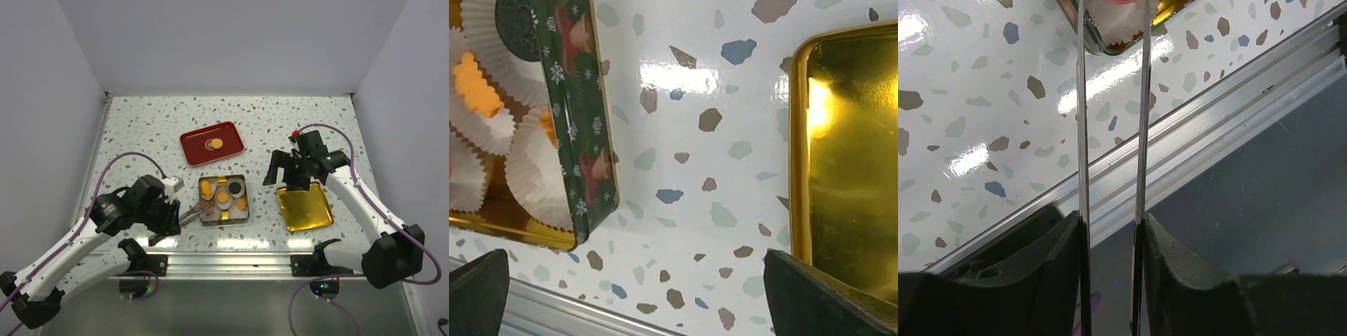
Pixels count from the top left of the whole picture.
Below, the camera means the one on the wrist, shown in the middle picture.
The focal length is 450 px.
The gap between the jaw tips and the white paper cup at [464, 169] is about twenty-three centimetres.
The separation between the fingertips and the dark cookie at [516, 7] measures eighteen centimetres.
